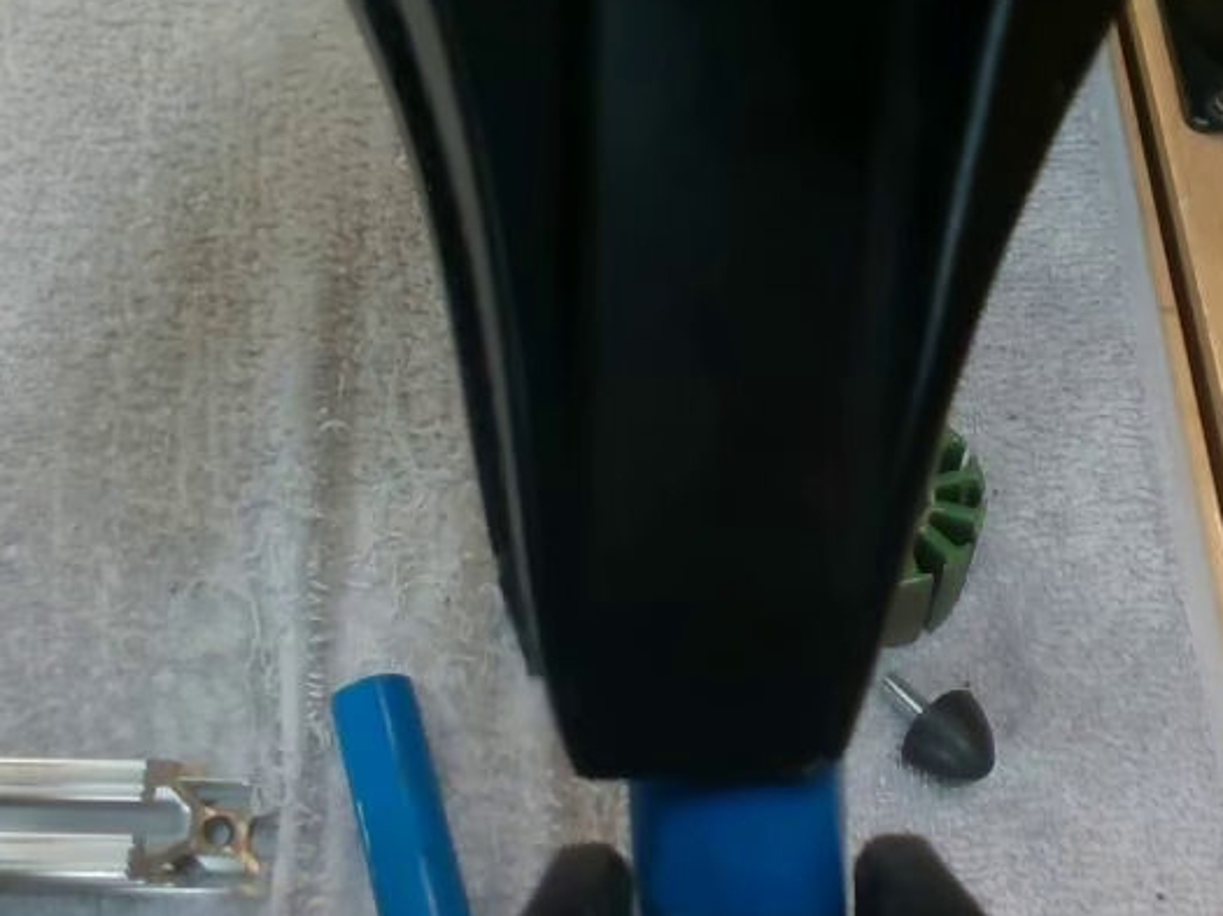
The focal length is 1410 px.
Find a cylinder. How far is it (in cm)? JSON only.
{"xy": [734, 865], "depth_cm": 9.3}
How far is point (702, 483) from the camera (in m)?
0.085
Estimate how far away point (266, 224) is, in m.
0.373
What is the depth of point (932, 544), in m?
0.285
